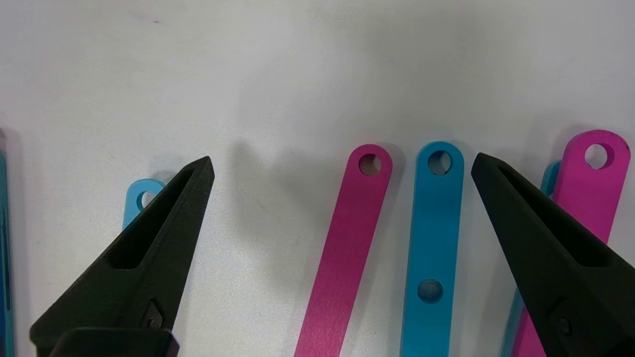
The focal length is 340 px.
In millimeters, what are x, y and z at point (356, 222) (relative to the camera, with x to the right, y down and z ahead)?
(16, 18, 136)

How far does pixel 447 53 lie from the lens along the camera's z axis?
13.8 centimetres

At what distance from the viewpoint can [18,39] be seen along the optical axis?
0.17 meters

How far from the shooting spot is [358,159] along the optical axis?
13.6cm

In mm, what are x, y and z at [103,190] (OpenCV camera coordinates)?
(-101, 6, 159)

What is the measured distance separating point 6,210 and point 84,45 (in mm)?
91

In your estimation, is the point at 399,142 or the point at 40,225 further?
the point at 40,225

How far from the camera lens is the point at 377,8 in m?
0.14

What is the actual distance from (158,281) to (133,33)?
5.04 inches

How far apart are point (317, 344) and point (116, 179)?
11.8 cm

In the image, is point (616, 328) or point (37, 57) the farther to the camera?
point (37, 57)

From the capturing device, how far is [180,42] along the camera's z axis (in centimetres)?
15.4

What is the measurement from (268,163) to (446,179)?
0.07 m

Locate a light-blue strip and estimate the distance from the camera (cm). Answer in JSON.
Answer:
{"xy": [433, 249], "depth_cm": 13.2}

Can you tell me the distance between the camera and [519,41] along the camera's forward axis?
0.13m

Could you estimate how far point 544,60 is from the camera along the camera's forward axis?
13.3 cm

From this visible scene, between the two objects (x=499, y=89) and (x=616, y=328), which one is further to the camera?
(x=499, y=89)

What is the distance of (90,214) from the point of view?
15.9cm

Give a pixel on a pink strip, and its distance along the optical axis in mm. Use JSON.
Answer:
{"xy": [345, 254], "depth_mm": 137}
